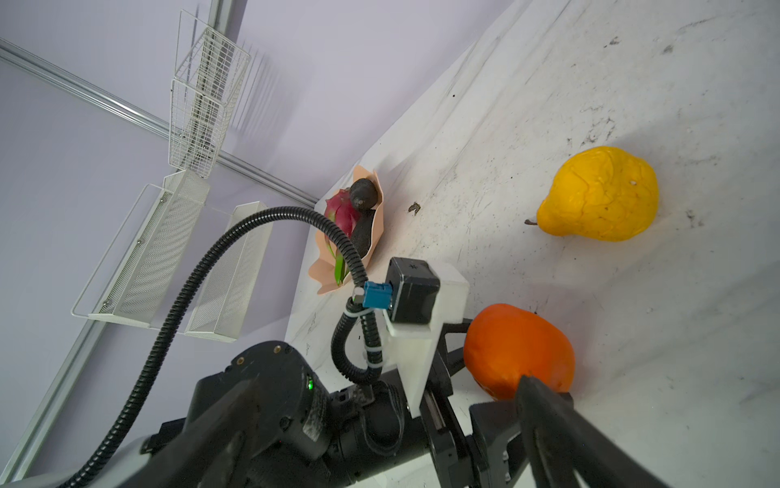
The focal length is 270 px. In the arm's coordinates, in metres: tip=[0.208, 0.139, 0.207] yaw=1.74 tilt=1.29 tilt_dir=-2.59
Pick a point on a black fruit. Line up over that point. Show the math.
Black fruit: pixel (364, 195)
Where the gripper would land: (610, 426)
Error right in the picture ~ -0.214 m
Error up in the picture ~ 0.328 m
Picture right, in the arm's axes = (cos(yaw), sin(yaw)) = (cos(1.74), sin(1.74)) = (-0.168, 0.986)
Picture up, in the arm's axes = (-sin(yaw), cos(yaw)) = (-0.986, -0.168)
Move = error right * picture right + error up * picture up = -0.214 * (-0.168, 0.986) + 0.328 * (-0.986, -0.168) = (-0.287, -0.266) m
New position = tip + move = (0.208, 0.139) + (-0.287, -0.266) = (-0.079, -0.127) m
Length of the move = sqrt((-0.287)**2 + (-0.266)**2) = 0.391 m
Lined up to begin with (within 0.02 m)? 0.391 >= 0.02, so no
